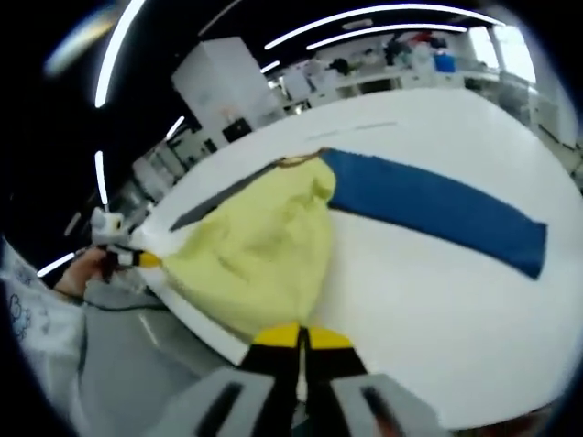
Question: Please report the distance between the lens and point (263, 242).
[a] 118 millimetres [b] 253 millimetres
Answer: b

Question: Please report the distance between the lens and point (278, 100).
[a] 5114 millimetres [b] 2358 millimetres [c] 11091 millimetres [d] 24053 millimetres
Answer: b

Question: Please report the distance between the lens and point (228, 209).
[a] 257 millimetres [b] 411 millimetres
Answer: b

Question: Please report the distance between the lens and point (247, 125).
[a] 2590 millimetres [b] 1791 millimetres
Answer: a

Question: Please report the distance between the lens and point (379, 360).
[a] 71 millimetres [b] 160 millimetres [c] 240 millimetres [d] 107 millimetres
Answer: d

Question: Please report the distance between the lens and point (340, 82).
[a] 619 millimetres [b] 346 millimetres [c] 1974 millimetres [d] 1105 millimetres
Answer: c

